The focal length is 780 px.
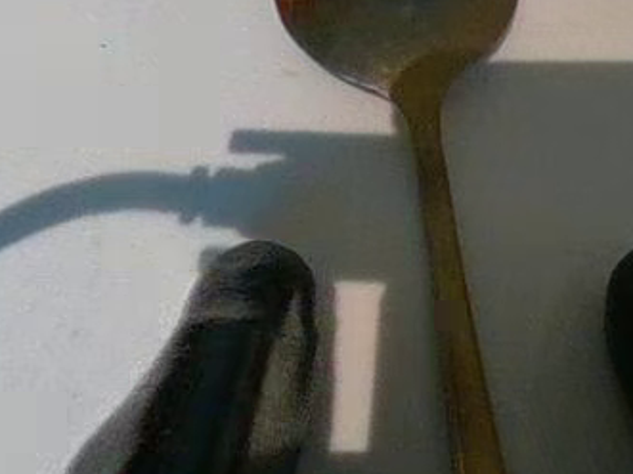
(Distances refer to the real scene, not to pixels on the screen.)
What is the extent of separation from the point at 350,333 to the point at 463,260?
0.061 ft

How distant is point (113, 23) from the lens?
136 mm

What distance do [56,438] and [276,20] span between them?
0.238 feet

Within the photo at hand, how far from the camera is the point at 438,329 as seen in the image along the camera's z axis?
0.101 meters

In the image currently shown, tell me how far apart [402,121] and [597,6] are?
0.130 ft

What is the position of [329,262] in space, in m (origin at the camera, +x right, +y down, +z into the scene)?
(0.002, 0.004, 0.109)

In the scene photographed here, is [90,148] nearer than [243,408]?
No

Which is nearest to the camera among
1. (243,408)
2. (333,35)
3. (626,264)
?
(243,408)

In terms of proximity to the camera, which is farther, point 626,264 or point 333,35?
point 333,35

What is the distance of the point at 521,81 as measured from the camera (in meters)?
0.118

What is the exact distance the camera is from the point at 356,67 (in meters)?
0.120

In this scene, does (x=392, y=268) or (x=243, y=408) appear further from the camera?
(x=392, y=268)

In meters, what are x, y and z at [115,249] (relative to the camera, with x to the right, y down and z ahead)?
(-0.029, 0.002, 0.115)

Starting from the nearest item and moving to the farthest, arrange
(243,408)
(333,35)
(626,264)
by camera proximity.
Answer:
1. (243,408)
2. (626,264)
3. (333,35)

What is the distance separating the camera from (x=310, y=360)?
3.89 inches

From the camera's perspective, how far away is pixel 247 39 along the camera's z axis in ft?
0.424

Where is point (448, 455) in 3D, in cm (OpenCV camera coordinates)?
(1.7, 2.7, 9.6)

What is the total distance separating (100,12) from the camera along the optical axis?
138 mm

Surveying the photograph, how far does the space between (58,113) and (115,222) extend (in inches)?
0.94

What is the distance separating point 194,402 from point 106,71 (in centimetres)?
7.7

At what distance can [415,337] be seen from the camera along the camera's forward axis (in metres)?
0.104

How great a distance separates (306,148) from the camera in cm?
11.8

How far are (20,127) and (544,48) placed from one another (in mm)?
84
